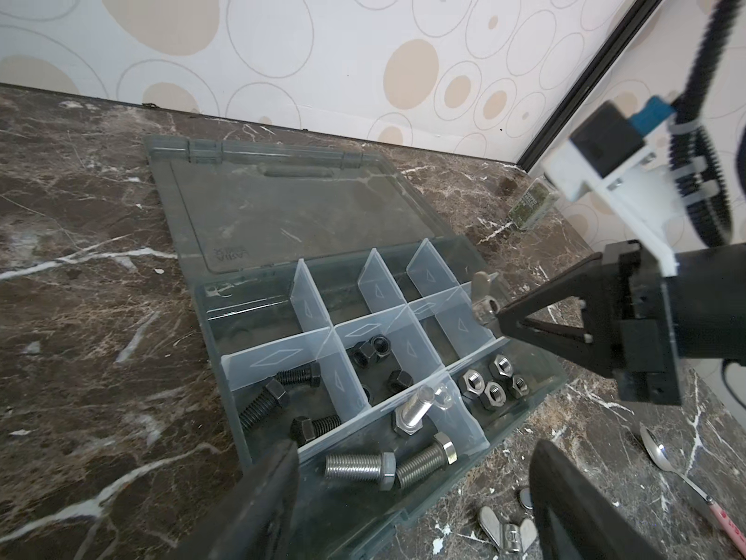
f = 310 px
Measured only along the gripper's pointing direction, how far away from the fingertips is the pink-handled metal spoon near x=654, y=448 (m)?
0.194m

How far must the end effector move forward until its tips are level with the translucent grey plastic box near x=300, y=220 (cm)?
29.2cm

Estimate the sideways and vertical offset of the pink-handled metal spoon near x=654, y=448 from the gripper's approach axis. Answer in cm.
30.2cm to the right; 26.0cm down

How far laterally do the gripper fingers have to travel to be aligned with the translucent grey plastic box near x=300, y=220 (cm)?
12.6cm to the left

